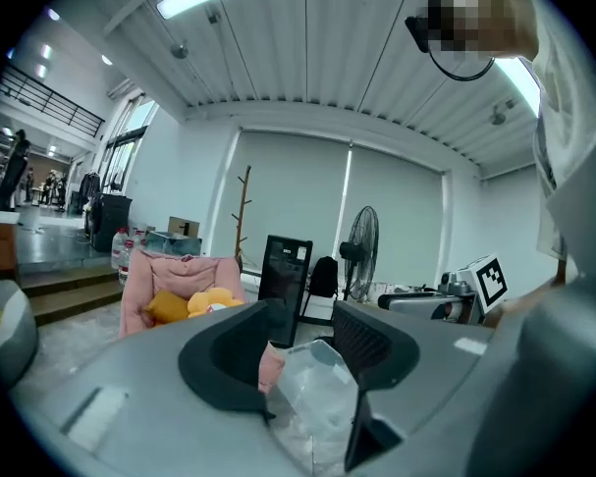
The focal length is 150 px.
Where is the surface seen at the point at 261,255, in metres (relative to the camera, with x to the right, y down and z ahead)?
(-0.483, 0.230, 1.931)

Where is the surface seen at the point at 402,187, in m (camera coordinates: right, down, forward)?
(1.523, -0.729, 1.819)

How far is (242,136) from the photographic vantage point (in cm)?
190.9

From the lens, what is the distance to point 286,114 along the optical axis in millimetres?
1619

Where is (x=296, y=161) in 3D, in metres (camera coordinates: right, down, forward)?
(-0.029, -1.060, 1.878)

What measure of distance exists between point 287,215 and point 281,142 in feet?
3.540

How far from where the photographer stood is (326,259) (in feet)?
5.948

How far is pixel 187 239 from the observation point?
1.472m

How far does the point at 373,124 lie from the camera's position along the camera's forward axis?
61.27 inches

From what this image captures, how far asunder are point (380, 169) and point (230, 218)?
2.252 m

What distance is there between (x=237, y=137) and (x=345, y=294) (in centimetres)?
254.4

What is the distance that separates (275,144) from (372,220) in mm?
1708

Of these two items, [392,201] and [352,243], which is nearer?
[352,243]

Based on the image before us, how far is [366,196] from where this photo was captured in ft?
6.104

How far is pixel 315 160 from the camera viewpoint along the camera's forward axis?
187.0cm

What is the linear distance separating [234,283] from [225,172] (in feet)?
5.757

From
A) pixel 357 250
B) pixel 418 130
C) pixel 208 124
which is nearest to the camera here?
pixel 357 250

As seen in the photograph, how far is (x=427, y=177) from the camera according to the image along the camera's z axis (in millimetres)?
1787

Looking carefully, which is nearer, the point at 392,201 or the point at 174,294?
the point at 174,294

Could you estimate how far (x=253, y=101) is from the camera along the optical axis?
1.591 meters

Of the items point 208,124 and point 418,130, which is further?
point 208,124

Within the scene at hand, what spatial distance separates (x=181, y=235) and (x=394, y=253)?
2907 millimetres

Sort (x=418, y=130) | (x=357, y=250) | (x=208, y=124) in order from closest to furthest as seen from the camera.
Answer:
(x=357, y=250) → (x=418, y=130) → (x=208, y=124)
